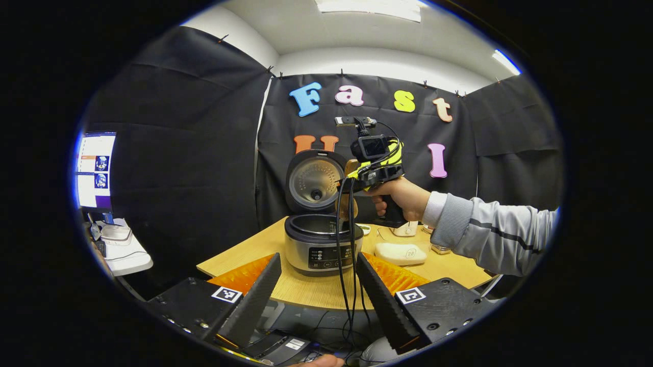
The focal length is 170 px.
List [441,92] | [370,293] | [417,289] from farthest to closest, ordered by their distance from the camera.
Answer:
[441,92] → [370,293] → [417,289]

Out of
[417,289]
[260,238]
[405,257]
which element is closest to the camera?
[417,289]

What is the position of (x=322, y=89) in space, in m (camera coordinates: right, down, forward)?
(-0.023, -0.853, 1.076)

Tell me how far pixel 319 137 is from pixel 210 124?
0.727 metres

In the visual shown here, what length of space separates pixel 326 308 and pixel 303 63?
1.830 m

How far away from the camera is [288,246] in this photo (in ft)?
1.268

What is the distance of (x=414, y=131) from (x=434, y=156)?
253 millimetres

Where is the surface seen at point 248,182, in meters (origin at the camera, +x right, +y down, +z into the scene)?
(-0.534, -0.019, 1.045)

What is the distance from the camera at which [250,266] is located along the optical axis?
0.356 feet

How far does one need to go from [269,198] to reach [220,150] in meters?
0.509

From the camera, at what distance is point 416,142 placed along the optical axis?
100.0 centimetres

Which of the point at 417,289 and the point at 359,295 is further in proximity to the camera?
the point at 359,295

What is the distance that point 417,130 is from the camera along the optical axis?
1.002 m

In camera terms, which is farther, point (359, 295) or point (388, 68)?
point (388, 68)

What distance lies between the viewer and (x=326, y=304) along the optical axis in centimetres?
26.5

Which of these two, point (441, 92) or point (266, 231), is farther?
point (441, 92)

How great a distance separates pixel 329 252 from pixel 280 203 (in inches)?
32.04

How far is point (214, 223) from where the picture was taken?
808 mm

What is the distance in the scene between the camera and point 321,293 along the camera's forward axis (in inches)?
11.99

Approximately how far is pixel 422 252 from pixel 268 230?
66.4 centimetres

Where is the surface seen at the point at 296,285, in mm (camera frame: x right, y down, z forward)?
(-72, 286, 332)

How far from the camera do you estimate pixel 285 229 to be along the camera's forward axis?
0.416 m

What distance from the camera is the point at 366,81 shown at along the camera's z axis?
40.96 inches
